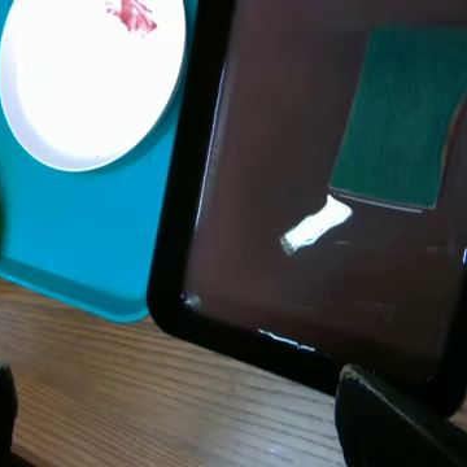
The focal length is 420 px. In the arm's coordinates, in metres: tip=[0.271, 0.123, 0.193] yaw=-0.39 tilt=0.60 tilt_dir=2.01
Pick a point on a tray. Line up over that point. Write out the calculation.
Tray: at (71, 248)
Where the gripper would land: (313, 275)
Gap right in the picture ≈ -0.205 m
Gap up in the picture ≈ 0.009 m
Picture right, in the arm's axes = (cos(yaw), sin(yaw)) = (cos(-0.39), sin(-0.39)) = (0.925, -0.380)
Picture up, in the arm's axes = (-sin(yaw), cos(yaw)) = (0.380, 0.925)
Move = gap right · picture right + gap up · picture up = -0.205 · (0.925, -0.380) + 0.009 · (0.380, 0.925) = (-0.186, 0.086) m
New position = tip + move = (0.271, 0.123) + (-0.186, 0.086) = (0.085, 0.209) m
Distance to move = √((-0.186)² + 0.086²) = 0.205 m
Lined up to begin with (within 0.02 m)? 0.205 ≥ 0.02, so no
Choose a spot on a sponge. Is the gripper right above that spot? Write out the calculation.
Sponge: at (420, 64)
Where the gripper would land: (313, 275)
Gap right in the picture ≈ 0.056 m
Gap up in the picture ≈ 0.117 m
Picture right, in the arm's axes = (cos(yaw), sin(yaw)) = (cos(-0.39), sin(-0.39)) = (0.925, -0.380)
Picture up, in the arm's axes = (-sin(yaw), cos(yaw)) = (0.380, 0.925)
Move = gap right · picture right + gap up · picture up = 0.056 · (0.925, -0.380) + 0.117 · (0.380, 0.925) = (0.096, 0.087) m
New position = tip + move = (0.271, 0.123) + (0.096, 0.087) = (0.367, 0.210) m
Distance to move = √(0.096² + 0.087²) = 0.130 m
Lined up (within 0.02 m)? 0.130 ≥ 0.02, so no
